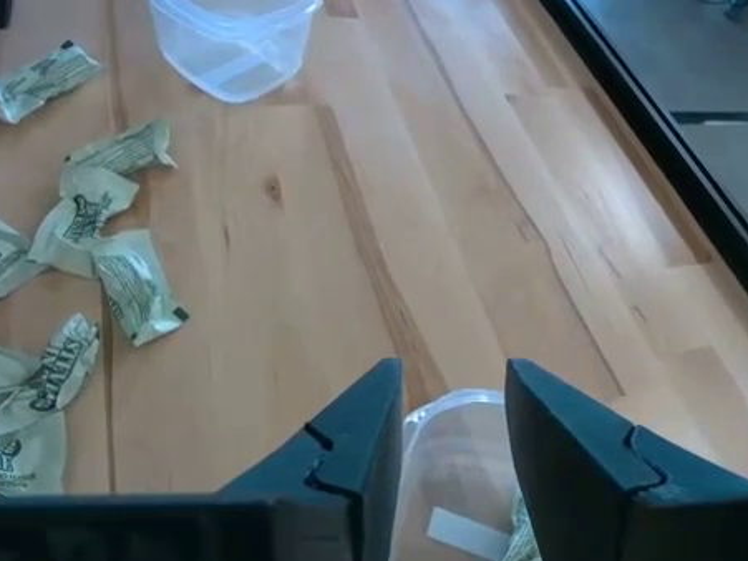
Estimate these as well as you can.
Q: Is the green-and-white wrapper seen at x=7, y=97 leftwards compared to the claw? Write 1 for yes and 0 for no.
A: 1
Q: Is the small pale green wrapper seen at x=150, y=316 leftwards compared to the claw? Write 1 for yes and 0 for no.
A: 1
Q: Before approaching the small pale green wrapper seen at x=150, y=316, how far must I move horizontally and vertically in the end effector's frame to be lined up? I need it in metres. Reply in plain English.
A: To line the gripper up with the small pale green wrapper seen at x=150, y=316 in its own frame, it should move 0.121 metres left and 0.032 metres down.
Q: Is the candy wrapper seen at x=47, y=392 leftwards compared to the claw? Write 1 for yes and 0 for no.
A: 1
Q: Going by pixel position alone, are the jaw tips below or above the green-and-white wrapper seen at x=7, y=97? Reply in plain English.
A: The jaw tips appear below the green-and-white wrapper seen at x=7, y=97 in the 2D image.
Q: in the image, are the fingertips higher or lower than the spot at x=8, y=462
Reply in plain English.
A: The fingertips are higher in the image.
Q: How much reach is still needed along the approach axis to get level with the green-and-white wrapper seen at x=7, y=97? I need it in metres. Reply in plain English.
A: Projected onto the approach axis, the distance from the fingertips to the green-and-white wrapper seen at x=7, y=97 comes to 0.186 metres.
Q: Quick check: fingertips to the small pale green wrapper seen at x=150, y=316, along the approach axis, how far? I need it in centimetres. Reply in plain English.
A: Measured along the approach axis, the fingertips are short of the small pale green wrapper seen at x=150, y=316 by 11.2 centimetres.
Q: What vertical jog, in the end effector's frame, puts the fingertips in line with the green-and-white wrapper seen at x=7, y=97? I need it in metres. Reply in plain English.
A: The up/down offset of the green-and-white wrapper seen at x=7, y=97 from the tool axis, in the gripper's frame, is 0.054 metres up.
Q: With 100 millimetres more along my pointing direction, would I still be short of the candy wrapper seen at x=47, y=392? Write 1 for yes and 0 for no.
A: 0
